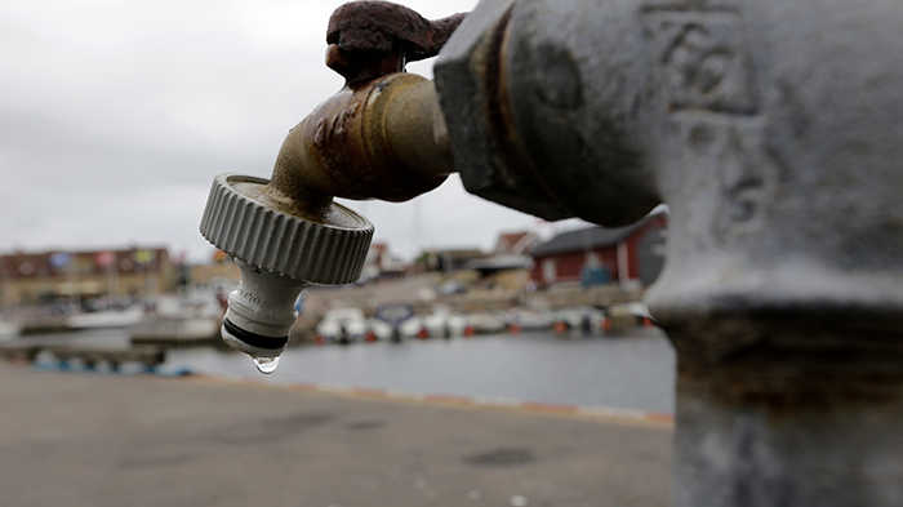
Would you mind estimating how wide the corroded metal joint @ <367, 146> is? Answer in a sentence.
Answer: From the image, the width of the corroded metal joint @ <367, 146> is estimated at 2.6 cm.
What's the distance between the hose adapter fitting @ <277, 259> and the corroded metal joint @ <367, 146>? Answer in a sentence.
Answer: Measured point to point, the hose adapter fitting @ <277, 259> and the corroded metal joint @ <367, 146> are 3.9 cm apart.
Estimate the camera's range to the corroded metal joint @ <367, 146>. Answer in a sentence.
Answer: In this image, the depth of the corroded metal joint @ <367, 146> is roughly 19.7 cm.
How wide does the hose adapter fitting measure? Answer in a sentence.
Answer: The width across the hose adapter fitting works out to 4.0 cm.
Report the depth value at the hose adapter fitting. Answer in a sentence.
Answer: From the lens, the hose adapter fitting is about 21.6 cm away.
